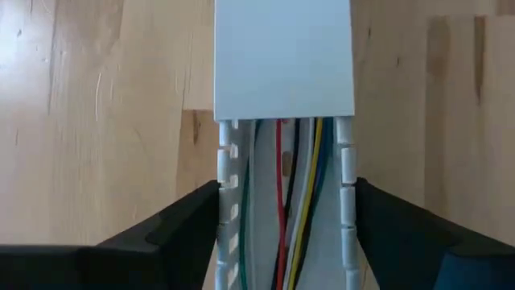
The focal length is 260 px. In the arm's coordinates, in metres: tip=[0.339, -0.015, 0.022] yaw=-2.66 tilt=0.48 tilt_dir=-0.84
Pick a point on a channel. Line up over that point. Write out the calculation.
Channel: at (283, 200)
Spot straight below the gripper: (284, 191)
Error right in the image ≈ -0.001 m
Error up in the image ≈ -0.004 m
Image right, in the arm's axes = (cos(yaw), sin(yaw)) = (cos(-2.66), sin(-2.66)) = (-0.886, -0.463)
Image up, in the arm's axes = (-sin(yaw), cos(yaw)) = (0.463, -0.886)
Move = error right × image right + error up × image up = -0.001 × (-0.886, -0.463) + (-0.004) × (0.463, -0.886) = (-0.001, 0.004) m
New position = tip + move = (0.339, -0.015) + (-0.001, 0.004) = (0.338, -0.011) m
Distance to move = √((-0.001)² + 0.004²) = 0.004 m
Lined up to begin with (within 0.02 m)? 0.004 < 0.02, so yes
